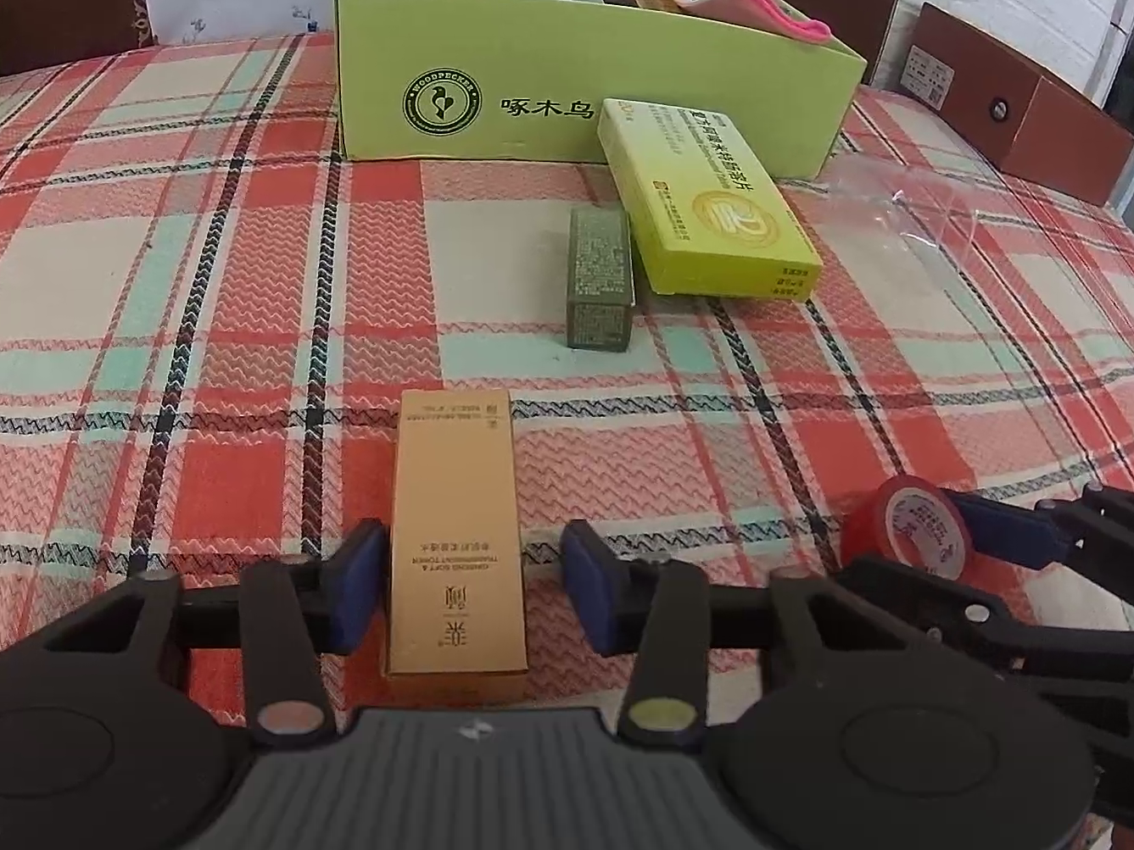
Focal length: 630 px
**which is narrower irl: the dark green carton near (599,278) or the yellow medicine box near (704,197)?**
The dark green carton.

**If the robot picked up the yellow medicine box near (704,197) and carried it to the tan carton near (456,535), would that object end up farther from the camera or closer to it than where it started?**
Closer.

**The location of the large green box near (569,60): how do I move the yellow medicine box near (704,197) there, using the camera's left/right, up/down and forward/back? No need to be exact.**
5 centimetres left, 8 centimetres up, 4 centimetres forward.

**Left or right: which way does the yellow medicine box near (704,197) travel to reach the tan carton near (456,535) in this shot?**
Left.

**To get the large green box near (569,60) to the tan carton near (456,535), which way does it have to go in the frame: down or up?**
Down.

